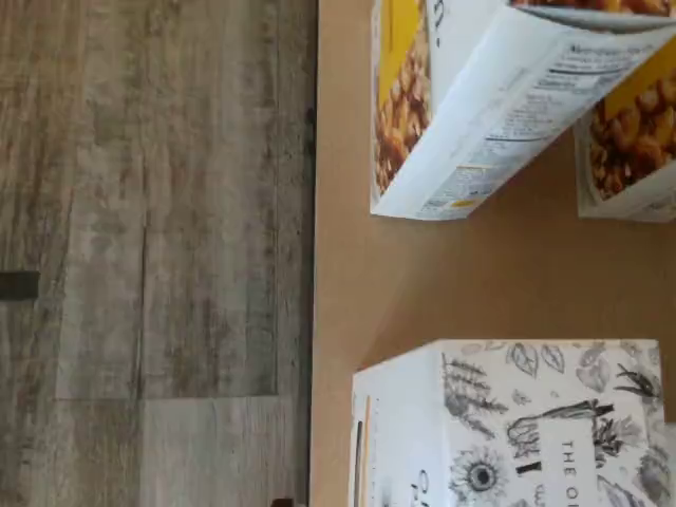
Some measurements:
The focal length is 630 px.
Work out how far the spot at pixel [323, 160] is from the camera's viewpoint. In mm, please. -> From the lens, the spot at pixel [323, 160] is about 375 mm away.
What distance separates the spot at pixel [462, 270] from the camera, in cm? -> The spot at pixel [462, 270] lies at roughly 36.9 cm from the camera.
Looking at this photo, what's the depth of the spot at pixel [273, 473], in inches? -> The camera is separated from the spot at pixel [273, 473] by 15.8 in.
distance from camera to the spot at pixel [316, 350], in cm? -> From where the picture was taken, the spot at pixel [316, 350] is about 35.1 cm away.
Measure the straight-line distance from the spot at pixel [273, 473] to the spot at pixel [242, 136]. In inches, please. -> The real-world distance between the spot at pixel [273, 473] and the spot at pixel [242, 136] is approximately 8.9 in.
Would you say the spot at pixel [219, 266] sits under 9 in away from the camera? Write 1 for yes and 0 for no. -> 0
